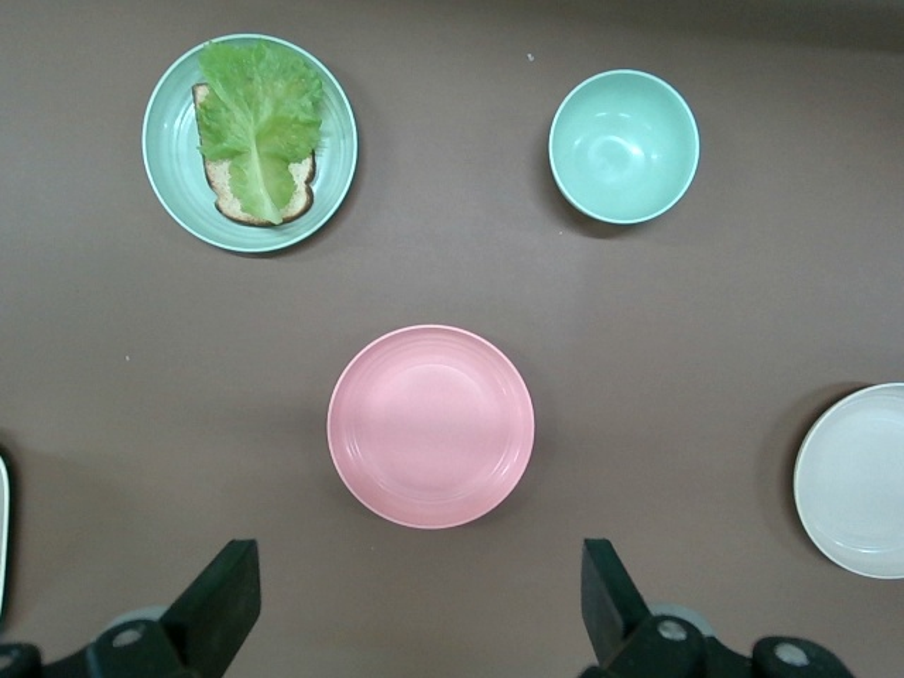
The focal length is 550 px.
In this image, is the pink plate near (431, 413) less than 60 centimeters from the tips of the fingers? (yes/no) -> Yes.
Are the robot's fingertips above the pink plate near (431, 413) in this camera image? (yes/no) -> No.
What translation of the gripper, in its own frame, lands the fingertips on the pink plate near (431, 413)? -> Left 1.5 centimeters; down 3.9 centimeters; forward 38.0 centimeters.
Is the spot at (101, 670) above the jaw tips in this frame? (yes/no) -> No.
